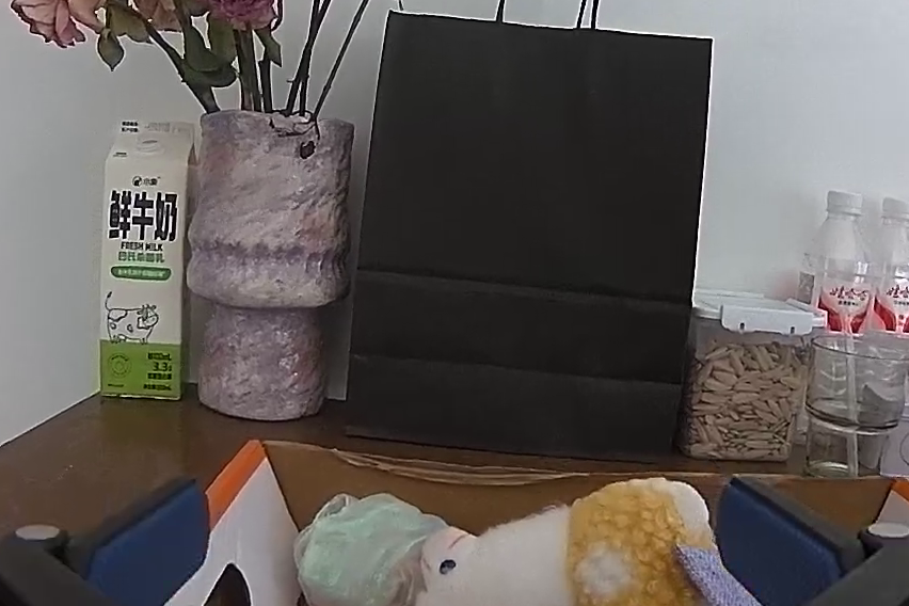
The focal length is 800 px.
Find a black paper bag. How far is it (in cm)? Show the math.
Position in the image: (532, 192)
Edge pixels: (363, 220), (694, 251)
Span in pixels = sqrt((694 - 363)**2 + (251 - 220)**2) = 332 px
True span ~ 24.7 cm
Distance from the camera = focal length * true span / span in pixels = 800 * 24.7 / 332 = 59.5 cm
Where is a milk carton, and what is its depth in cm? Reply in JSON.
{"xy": [141, 283], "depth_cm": 61.8}
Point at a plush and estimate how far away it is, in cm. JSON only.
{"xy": [591, 572], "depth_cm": 26.5}
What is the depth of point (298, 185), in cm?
58.5
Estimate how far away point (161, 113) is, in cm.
69.6
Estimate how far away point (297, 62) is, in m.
0.609
